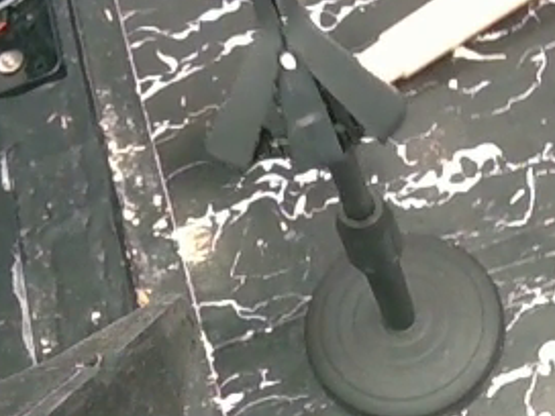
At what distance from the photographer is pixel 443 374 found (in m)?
0.405

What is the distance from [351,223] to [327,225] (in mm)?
172

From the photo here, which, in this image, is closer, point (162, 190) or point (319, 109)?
point (319, 109)

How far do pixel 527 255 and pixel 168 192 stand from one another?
8.98 inches

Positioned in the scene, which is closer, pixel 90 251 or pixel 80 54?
pixel 90 251

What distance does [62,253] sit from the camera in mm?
525

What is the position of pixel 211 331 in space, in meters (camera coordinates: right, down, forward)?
(-0.037, 0.071, 0.471)

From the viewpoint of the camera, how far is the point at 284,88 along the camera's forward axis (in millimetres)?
203

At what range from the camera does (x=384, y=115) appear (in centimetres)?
20.0

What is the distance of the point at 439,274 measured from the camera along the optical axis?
0.436 metres

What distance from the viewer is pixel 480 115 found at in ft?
1.611

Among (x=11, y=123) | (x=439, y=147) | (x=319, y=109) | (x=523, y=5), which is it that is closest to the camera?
(x=319, y=109)

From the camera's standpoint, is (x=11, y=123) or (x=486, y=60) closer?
(x=486, y=60)

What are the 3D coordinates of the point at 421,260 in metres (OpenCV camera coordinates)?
(0.081, 0.029, 0.445)

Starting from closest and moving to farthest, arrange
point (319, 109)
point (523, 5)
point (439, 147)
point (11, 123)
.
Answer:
point (319, 109), point (439, 147), point (523, 5), point (11, 123)

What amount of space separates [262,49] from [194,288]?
11.89 inches

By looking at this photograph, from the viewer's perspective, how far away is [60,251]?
0.526m

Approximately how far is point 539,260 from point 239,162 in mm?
283

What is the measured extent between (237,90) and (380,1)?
0.376 m

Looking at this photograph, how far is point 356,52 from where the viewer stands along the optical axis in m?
0.537

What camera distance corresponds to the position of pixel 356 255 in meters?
0.330

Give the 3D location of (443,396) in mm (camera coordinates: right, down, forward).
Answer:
(85, 97, 403)

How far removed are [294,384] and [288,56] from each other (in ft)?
0.912
